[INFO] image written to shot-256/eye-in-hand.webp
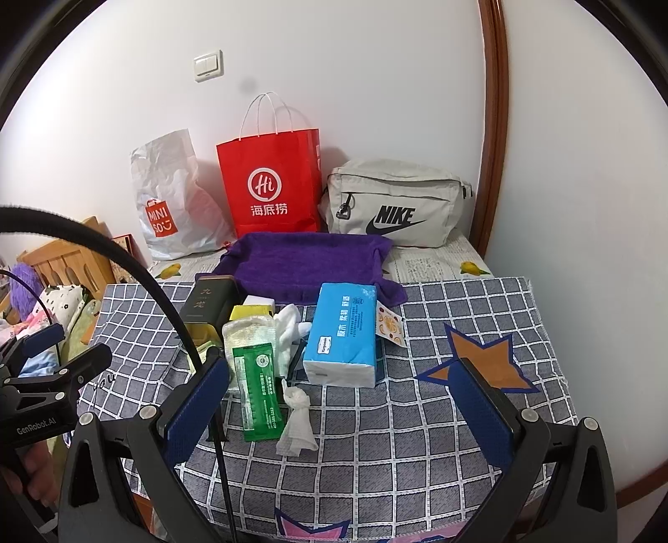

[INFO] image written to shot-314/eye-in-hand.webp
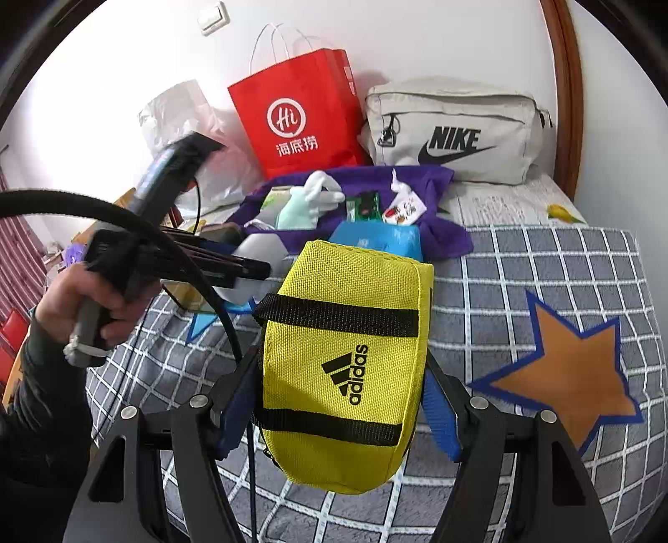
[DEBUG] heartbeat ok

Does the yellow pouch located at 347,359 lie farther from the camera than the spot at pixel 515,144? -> no
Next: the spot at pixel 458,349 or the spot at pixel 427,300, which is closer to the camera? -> spot at pixel 427,300
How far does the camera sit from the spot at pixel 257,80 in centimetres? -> 36.5
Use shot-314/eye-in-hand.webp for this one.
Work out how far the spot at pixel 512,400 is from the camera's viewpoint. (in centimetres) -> 14.9
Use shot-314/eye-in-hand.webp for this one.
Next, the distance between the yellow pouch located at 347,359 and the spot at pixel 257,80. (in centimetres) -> 52.8
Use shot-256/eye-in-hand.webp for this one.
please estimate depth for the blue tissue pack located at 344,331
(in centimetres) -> 32.8
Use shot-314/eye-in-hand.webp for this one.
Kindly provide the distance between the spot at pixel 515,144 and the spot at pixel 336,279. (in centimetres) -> 44.4
